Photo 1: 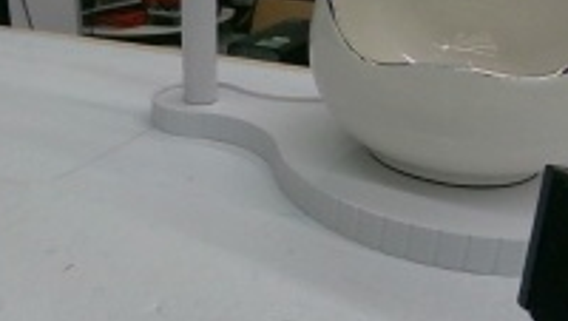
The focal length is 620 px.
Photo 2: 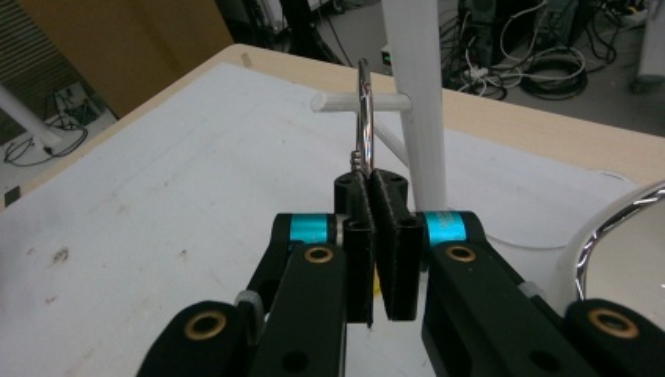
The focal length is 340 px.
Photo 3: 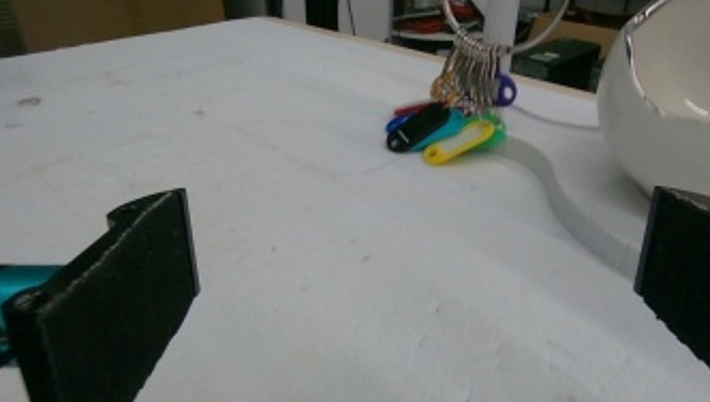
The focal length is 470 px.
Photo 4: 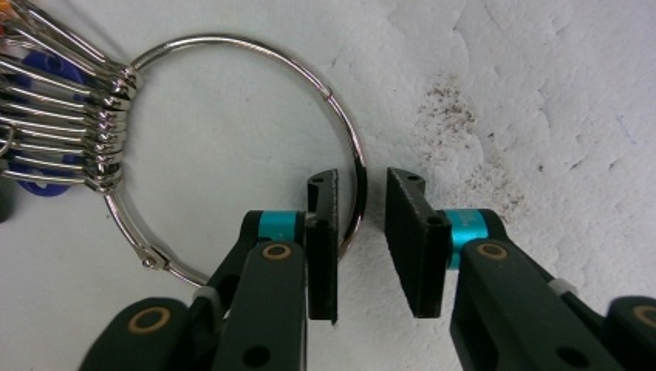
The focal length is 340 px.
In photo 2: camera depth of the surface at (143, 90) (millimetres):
1725
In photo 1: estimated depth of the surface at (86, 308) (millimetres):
204
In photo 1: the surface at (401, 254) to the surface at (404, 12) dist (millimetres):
134
